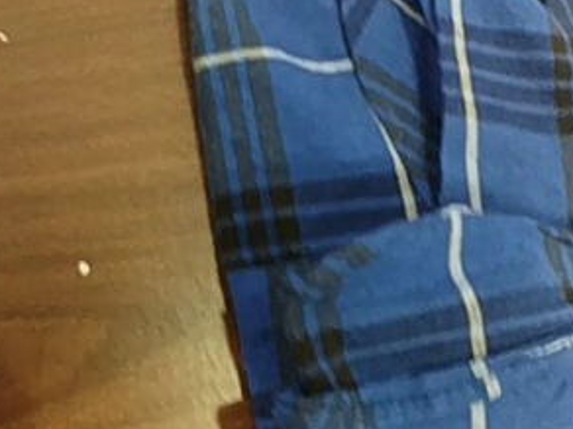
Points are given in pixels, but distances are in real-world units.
Q1. The spot at pixel (336,355) is how far from the spot at pixel (485,306)?
A1. I'd say 1.8 in.

Q2. How much more remote from the camera is the spot at pixel (2,216) than the spot at pixel (336,355)?
A2. About 1.1 in further away.

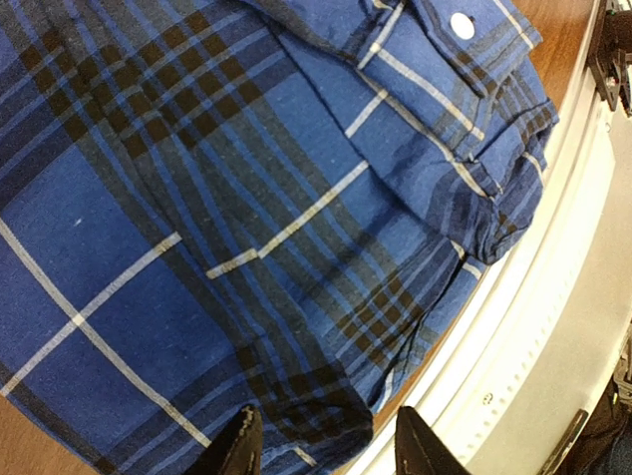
Q3. The spot at pixel (225,453) is how far from the spot at pixel (351,96)?
A3. I'd say 4.8 in.

Q4. How much more remote from the camera is the spot at pixel (435,387) than the spot at pixel (351,96)?
A4. About 2.1 in further away.

